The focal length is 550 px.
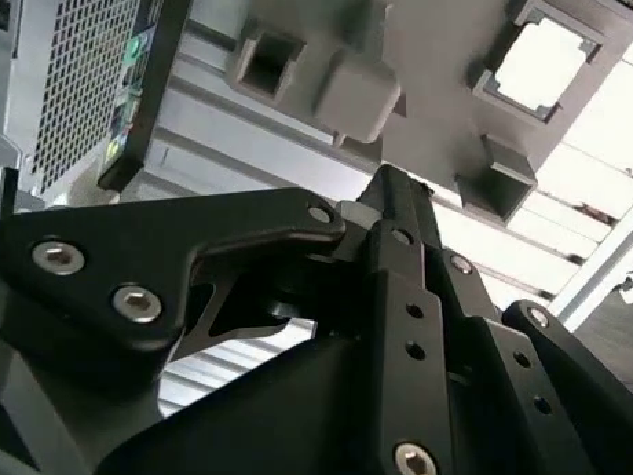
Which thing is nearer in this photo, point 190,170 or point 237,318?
point 237,318

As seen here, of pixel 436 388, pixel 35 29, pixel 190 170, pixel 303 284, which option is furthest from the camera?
pixel 190 170

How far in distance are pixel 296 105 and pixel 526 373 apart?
0.296 m

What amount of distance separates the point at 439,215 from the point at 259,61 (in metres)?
0.170

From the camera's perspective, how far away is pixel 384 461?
0.061 meters

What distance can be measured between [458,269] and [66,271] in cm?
8.1

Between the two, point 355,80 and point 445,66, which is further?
point 445,66

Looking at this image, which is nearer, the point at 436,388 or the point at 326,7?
the point at 436,388

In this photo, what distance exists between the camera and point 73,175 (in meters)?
0.299

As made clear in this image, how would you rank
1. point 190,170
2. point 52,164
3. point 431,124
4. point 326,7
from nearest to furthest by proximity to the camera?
point 52,164
point 326,7
point 431,124
point 190,170

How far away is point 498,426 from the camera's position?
0.264 ft

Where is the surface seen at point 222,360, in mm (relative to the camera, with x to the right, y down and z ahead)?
(-84, 110, 500)

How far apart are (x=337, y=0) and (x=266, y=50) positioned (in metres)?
0.052

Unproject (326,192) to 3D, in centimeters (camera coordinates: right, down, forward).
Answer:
(0.8, -3.3, 39.8)

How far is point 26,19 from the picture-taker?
0.614ft

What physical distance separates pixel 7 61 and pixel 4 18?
0.047ft

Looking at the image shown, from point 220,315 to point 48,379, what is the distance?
0.134 feet

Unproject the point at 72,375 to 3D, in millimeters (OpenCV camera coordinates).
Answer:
(-31, 17, 72)

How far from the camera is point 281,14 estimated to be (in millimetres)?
329

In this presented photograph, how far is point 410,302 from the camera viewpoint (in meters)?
0.093

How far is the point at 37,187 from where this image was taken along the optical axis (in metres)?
0.258

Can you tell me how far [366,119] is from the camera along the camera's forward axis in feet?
0.702

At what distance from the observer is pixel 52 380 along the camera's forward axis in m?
0.071
